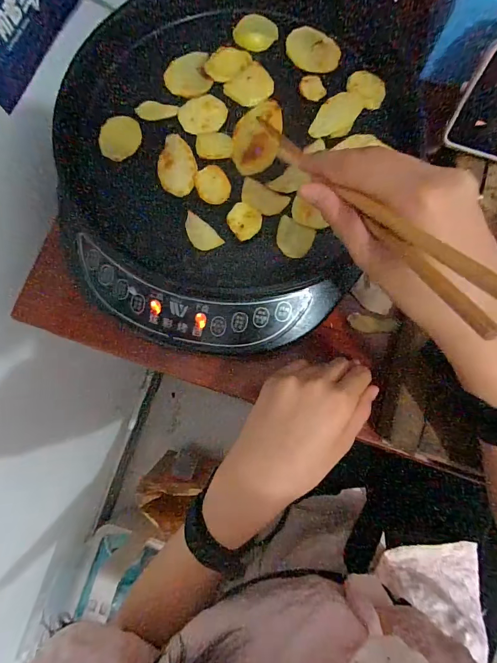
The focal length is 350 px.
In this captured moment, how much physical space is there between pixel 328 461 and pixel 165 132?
0.319 m

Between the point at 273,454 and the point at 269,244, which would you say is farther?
the point at 269,244

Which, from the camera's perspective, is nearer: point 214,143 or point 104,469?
point 214,143

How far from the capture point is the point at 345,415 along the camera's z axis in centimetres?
24.9

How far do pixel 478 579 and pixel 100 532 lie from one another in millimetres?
832

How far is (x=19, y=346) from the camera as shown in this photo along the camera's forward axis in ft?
1.482

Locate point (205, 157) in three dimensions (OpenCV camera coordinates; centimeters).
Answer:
(-4.0, -16.1, 32.3)

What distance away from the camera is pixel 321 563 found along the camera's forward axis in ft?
1.337

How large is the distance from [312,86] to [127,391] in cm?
77.5

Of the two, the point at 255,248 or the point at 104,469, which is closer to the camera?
the point at 255,248

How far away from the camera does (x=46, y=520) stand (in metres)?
0.699

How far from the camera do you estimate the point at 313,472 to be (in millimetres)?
242

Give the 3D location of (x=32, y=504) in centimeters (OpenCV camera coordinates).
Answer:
(-40.1, 32.0, 64.8)

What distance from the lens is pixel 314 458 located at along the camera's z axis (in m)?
0.241

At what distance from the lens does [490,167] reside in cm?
32.6

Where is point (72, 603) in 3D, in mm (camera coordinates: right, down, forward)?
(-402, 621, 797)

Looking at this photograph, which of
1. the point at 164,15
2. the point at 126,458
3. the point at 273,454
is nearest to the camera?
the point at 273,454

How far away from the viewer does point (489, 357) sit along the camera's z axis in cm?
19.8

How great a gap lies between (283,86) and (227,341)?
25.2cm

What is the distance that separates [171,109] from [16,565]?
0.781 m

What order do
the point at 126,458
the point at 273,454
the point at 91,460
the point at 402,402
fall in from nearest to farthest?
the point at 273,454 → the point at 402,402 → the point at 91,460 → the point at 126,458

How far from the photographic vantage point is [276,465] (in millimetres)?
239

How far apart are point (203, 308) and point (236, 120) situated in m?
0.185
